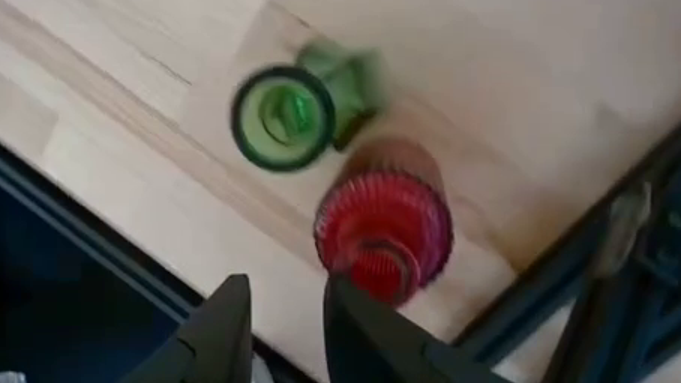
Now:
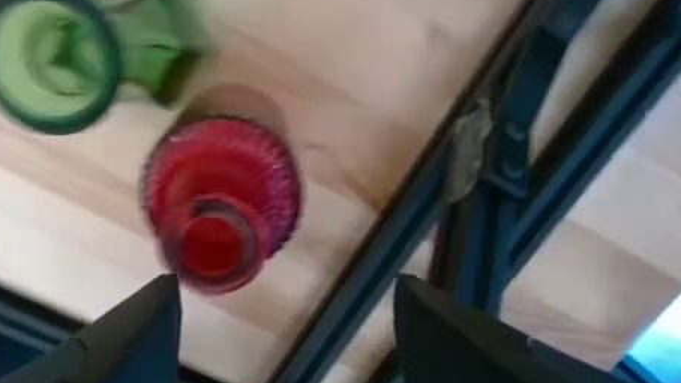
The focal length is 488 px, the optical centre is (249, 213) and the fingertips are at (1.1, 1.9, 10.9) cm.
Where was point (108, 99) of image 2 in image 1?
[316, 153]
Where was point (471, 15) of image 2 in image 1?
[650, 101]
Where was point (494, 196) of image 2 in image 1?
[643, 280]
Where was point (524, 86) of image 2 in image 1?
out of view
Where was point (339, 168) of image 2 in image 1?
[487, 228]
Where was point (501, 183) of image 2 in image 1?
[654, 269]
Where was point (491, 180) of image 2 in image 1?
[642, 264]
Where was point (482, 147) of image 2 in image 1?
[636, 231]
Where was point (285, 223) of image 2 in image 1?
[433, 267]
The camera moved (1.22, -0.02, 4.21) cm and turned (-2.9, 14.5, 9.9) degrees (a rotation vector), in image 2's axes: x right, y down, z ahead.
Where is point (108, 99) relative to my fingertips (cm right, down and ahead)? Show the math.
Match in image 1: (316, 153)
Lens distortion: small
With the camera's turn undone = (316, 153) rotated by (2.9, -14.5, -9.9) degrees = (179, 128)
Shift in x = 179 - 108 = 71 px
Pixels from centre = 179 - 249 = -70 px
Depth = (focal length * move right - pixels from centre * move ahead) / shift = (488 * 1.22 - (-70) * 4.21) / 71 = (595.36 - (-294.7)) / 71 = 890.06 / 71 = 12.5 cm
Right of the camera = (x - centre x) * depth / focal length = (108 - 249) * 12.5 / 488 = -3.6 cm
Down from the camera = (y - centre y) * depth / focal length = (99 - 213) * 12.5 / 488 = -2.9 cm
Offset = (right, down, depth) - fingertips = (-3.6, -2.9, 12.5) - (1.1, 1.9, 10.9) = (-4.7, -4.8, 1.6) cm
Would closing now pinch that exact spot? no
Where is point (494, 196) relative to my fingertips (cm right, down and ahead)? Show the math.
Match in image 1: (643, 280)
Lens distortion: small, but there's too little parallax to triangulate reliably
Depth ~ 19.2 cm
Right of the camera = (x - centre x) * depth / focal length = (494 - 249) * 19.2 / 488 = 9.6 cm
Down from the camera = (y - centre y) * depth / focal length = (196 - 213) * 19.2 / 488 = -0.7 cm
Offset = (right, down, depth) - fingertips = (9.6, -0.7, 19.2) - (1.1, 1.9, 10.9) = (8.5, -2.6, 8.3) cm
Would closing now pinch that exact spot? no
